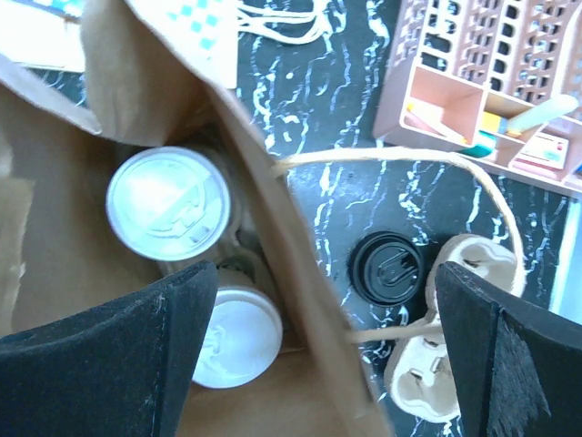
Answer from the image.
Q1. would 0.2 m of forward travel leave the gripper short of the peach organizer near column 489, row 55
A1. yep

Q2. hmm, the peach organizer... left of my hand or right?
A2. right

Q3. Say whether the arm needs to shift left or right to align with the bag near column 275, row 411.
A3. left

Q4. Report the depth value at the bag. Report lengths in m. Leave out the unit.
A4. 0.308

